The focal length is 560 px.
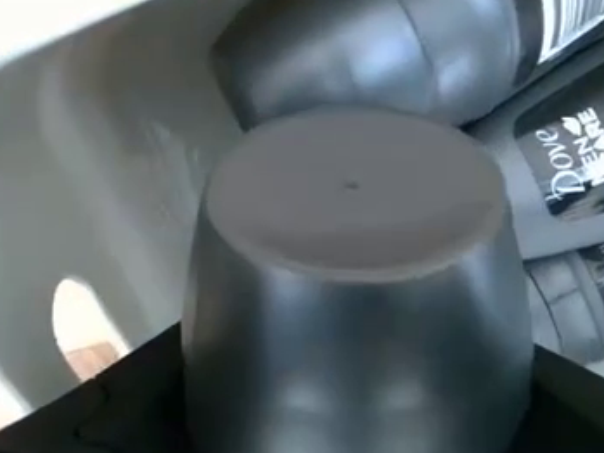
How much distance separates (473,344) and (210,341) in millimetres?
34

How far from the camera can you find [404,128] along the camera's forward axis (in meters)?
0.086

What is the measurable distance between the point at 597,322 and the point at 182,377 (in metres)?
0.107

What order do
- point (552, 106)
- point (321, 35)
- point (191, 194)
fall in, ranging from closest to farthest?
point (321, 35) → point (552, 106) → point (191, 194)

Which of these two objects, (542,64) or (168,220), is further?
(168,220)

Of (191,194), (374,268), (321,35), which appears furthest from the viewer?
(191,194)

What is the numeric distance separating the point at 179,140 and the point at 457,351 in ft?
0.343

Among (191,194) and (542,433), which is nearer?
(542,433)

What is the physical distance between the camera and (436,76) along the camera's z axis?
10.4cm

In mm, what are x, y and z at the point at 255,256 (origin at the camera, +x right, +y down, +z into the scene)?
(-6, 4, 68)

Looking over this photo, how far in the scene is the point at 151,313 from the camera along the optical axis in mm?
182

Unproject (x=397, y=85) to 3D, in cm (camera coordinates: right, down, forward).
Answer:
(1.7, -2.5, 10.2)

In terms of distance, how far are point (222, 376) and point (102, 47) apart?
9.7 cm

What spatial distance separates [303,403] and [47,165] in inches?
4.45

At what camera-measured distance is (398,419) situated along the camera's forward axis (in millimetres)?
69

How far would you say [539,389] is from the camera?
3.01 inches

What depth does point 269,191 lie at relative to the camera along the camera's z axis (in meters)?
0.076

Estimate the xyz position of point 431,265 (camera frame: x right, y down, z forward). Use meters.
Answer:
(0.015, 0.005, 0.067)

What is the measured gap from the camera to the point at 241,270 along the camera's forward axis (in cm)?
6.9

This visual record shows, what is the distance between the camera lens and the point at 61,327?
17.9cm

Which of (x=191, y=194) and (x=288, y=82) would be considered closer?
(x=288, y=82)

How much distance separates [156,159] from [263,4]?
0.063 m

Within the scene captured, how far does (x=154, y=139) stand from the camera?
0.495ft
